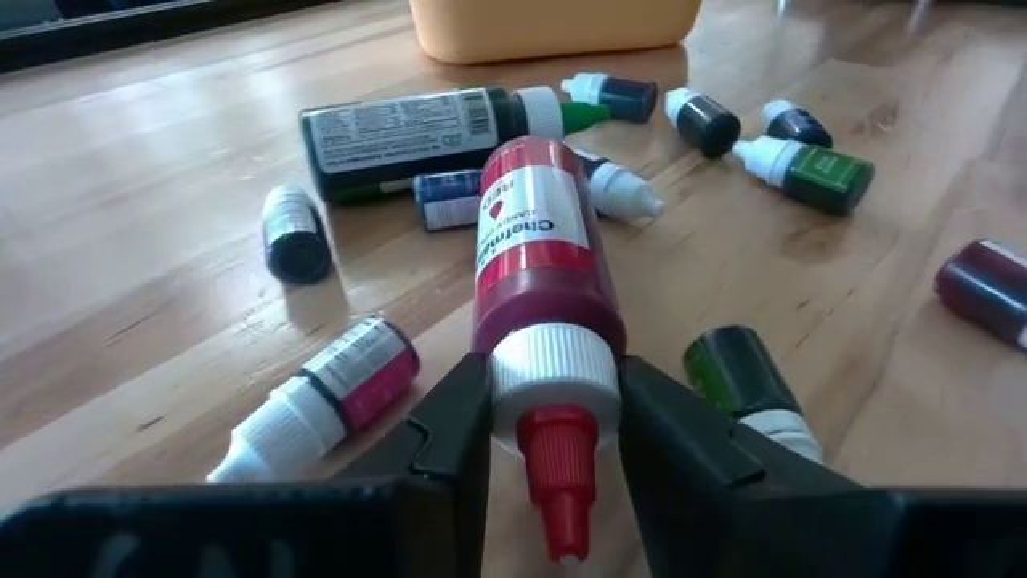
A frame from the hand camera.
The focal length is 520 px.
In reality, the larger red bottle at pixel (551,336) is 3.2 centimeters wide.
The larger red bottle at pixel (551,336) sits 10.1 centimeters from the camera.
